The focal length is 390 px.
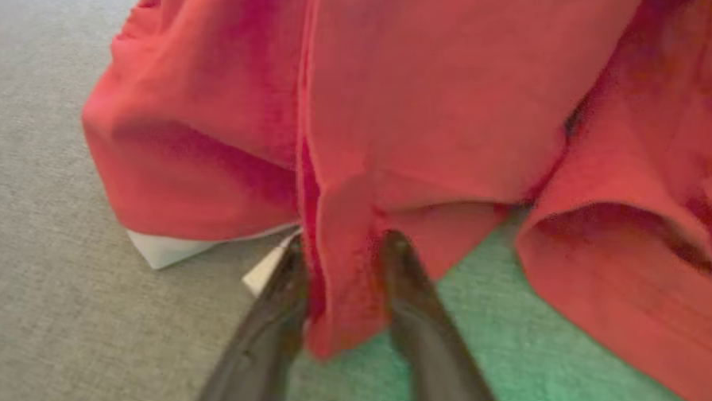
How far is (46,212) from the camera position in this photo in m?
0.138

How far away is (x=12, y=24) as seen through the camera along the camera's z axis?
24.7 centimetres

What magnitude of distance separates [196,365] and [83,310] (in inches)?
1.72

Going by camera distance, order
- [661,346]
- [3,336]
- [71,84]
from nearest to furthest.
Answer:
1. [661,346]
2. [3,336]
3. [71,84]

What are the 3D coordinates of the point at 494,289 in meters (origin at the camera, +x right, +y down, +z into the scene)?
(0.036, 0.023, 0.101)

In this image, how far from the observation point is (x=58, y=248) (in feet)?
0.420

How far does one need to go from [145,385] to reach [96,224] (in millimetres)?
62

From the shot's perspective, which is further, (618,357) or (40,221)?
(40,221)

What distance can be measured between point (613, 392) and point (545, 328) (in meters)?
0.019

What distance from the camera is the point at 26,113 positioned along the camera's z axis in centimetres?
17.7

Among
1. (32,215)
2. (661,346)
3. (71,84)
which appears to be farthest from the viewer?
(71,84)

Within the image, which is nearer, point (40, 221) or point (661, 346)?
point (661, 346)

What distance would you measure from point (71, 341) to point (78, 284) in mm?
18

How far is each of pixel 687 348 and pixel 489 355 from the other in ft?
0.148

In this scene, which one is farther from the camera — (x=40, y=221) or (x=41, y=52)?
(x=41, y=52)

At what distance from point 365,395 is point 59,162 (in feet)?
0.489

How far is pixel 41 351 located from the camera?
10.8cm

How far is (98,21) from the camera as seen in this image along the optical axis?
233 mm

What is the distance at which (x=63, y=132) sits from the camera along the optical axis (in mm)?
165

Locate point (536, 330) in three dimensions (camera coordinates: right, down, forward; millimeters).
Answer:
(45, 32, 98)

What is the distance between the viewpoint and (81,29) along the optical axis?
0.228 m

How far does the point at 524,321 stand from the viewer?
99 mm

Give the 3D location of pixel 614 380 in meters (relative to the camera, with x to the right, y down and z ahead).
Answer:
(0.060, 0.042, 0.090)
